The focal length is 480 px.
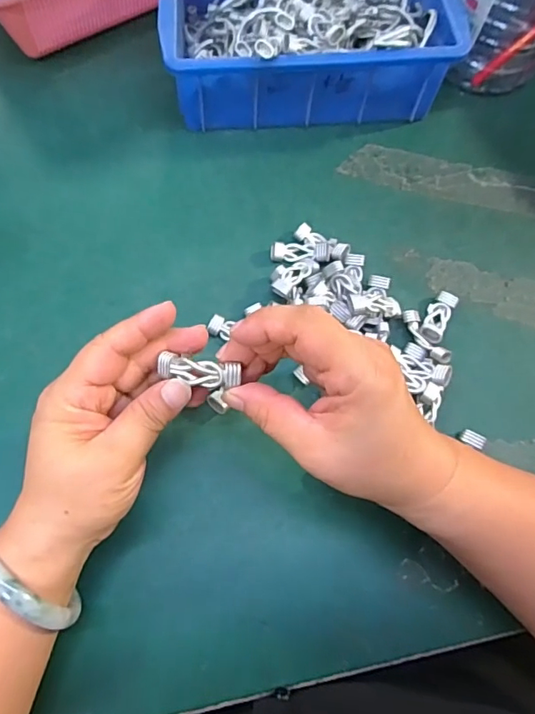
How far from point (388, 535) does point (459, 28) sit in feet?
1.264

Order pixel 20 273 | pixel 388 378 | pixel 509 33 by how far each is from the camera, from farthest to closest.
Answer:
pixel 509 33 → pixel 20 273 → pixel 388 378

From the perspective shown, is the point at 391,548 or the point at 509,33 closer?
the point at 391,548

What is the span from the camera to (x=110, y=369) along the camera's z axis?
23.5 centimetres

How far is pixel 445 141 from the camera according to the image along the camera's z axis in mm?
434

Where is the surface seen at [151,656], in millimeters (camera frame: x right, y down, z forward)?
(-66, 168, 274)

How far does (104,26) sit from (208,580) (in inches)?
20.17

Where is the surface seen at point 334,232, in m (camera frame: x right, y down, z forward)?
(0.053, -0.101, 0.387)

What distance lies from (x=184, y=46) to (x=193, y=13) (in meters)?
0.072

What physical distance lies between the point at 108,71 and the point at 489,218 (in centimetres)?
38.1

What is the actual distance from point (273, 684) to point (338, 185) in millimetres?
356

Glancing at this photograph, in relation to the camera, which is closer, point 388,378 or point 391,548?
point 388,378

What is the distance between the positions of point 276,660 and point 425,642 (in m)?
0.086

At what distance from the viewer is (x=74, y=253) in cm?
37.6

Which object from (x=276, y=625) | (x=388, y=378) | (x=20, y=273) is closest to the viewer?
(x=388, y=378)

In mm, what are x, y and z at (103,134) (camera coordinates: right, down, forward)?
(-153, -207, 425)

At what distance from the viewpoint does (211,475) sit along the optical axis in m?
0.314

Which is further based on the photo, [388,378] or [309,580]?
[309,580]

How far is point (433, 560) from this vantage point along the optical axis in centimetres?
30.4

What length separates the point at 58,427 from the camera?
0.224 meters

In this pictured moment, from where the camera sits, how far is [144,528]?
11.86 inches

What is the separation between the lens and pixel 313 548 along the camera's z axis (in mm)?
301

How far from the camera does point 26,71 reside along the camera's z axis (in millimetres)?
446
